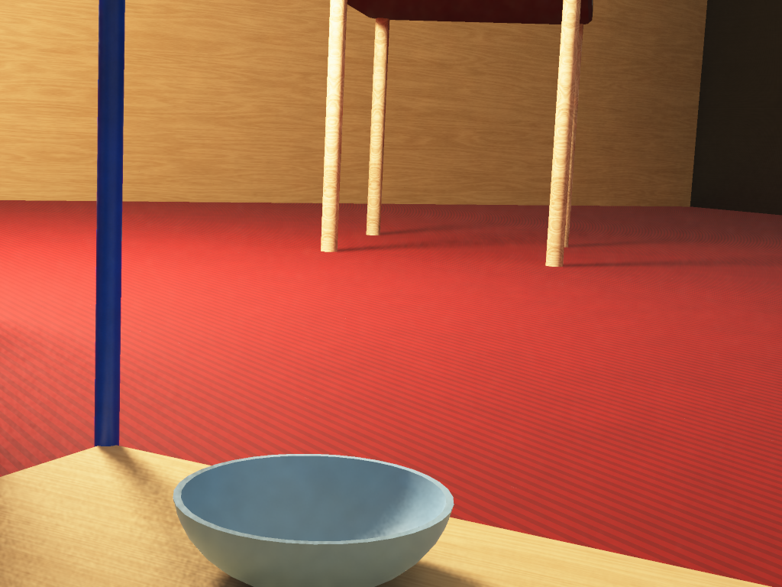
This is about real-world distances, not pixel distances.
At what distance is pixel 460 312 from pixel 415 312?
0.05 meters

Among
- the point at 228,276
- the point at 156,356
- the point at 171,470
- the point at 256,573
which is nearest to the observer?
the point at 256,573

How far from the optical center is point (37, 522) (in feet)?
1.56

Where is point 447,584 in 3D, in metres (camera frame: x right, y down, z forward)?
(0.022, 0.114, 0.430)

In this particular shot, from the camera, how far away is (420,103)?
341.5cm

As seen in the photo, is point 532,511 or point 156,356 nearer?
point 532,511

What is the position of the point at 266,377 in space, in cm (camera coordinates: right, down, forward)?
(-9.8, 6.6, 85.4)

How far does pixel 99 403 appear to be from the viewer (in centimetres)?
59.3

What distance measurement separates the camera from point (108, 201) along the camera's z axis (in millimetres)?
577

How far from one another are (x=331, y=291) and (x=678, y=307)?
1.425ft

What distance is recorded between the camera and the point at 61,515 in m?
0.49

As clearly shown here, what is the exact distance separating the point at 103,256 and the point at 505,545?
26.3cm

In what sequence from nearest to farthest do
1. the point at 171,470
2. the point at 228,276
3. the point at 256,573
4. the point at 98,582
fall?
the point at 256,573 → the point at 98,582 → the point at 171,470 → the point at 228,276

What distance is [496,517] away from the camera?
55.5cm

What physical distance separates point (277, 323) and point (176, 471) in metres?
0.55

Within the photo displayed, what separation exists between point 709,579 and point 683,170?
3874 millimetres

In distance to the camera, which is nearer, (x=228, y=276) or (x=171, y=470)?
(x=171, y=470)

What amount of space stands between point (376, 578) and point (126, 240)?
1.56 metres

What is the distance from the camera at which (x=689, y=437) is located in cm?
73.3

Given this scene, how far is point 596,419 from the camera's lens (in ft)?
2.52

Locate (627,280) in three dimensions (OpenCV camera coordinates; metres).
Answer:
(0.354, -0.020, 1.637)

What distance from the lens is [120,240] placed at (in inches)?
23.02
